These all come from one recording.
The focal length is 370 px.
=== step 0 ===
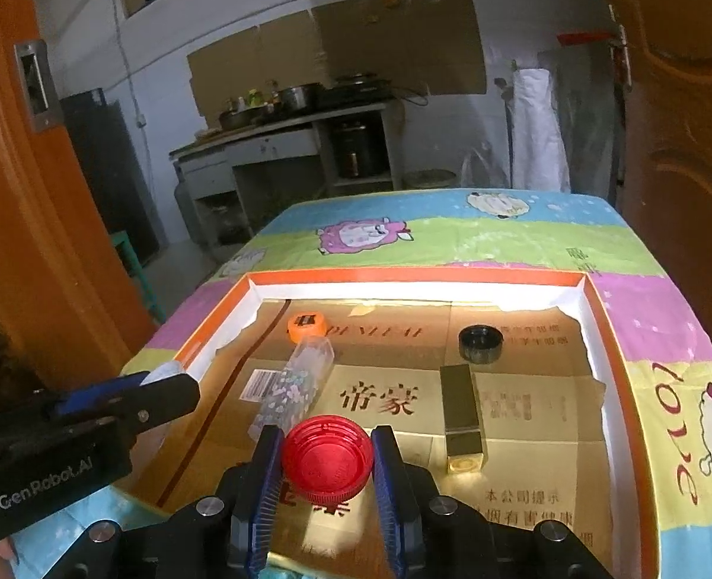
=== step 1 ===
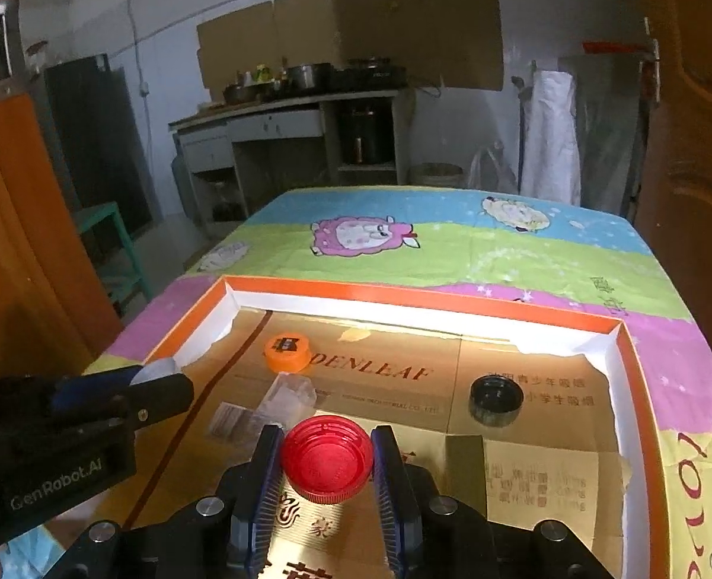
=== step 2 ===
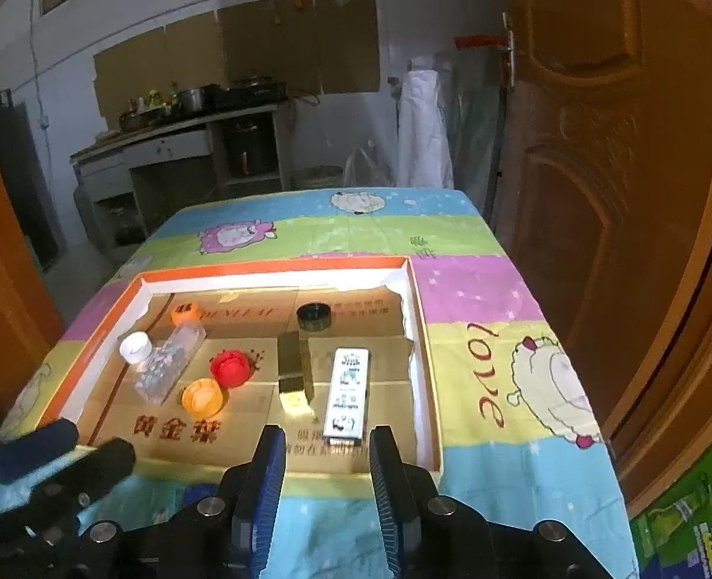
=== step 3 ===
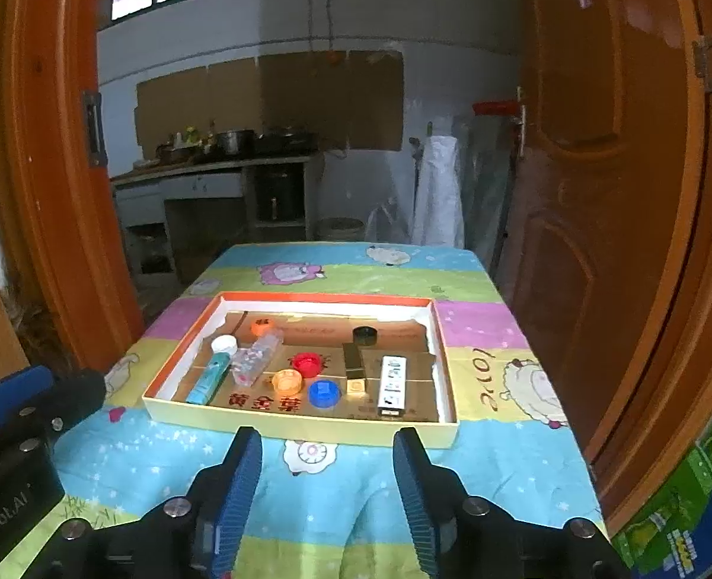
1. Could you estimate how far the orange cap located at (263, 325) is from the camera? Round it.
46cm, roughly.
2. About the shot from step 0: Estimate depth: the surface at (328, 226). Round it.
Approximately 50cm.
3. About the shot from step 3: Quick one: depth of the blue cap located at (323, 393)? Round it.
Depth: 35cm.
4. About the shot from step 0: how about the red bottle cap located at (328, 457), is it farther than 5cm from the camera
yes
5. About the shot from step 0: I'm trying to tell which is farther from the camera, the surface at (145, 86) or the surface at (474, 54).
The surface at (145, 86), by depth.
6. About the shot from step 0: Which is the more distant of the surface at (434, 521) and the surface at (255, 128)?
It's the surface at (255, 128).
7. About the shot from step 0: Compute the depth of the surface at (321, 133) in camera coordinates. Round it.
Estimated at 163cm.
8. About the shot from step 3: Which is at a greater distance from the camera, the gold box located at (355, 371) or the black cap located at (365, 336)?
The farther one is the black cap.
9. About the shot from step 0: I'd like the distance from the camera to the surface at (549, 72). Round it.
It's 104cm away.
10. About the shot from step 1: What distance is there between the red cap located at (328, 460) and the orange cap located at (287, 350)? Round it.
Looks like 12cm.
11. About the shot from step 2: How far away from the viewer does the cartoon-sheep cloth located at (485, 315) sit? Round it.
That's 34cm.
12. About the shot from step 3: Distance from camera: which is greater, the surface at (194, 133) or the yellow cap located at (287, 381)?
The surface at (194, 133), by depth.
